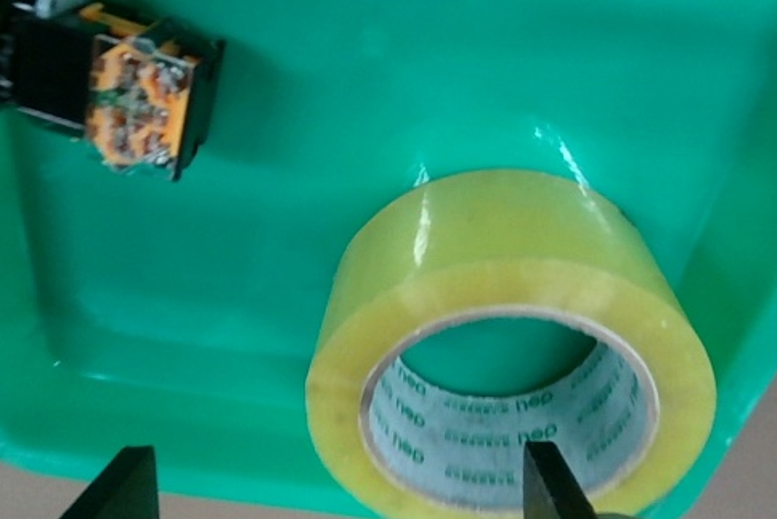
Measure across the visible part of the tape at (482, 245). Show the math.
Physical span ≈ 10.0 cm
Opposite edges: (307, 407), (679, 308)
Apparent span = √((679 - 307)² + (407 - 308)²) = 385 px
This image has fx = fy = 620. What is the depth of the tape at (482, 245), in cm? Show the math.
Depth = focal length · physical span / apparent span = 620 · 10.0 / 385 = 16.1 cm
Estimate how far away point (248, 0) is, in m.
0.164
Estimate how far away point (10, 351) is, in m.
0.215
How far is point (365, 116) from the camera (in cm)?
17.9
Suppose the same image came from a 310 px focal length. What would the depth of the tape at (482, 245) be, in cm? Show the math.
Depth = focal length · physical span / apparent span = 310 · 10.0 / 385 = 8.1 cm
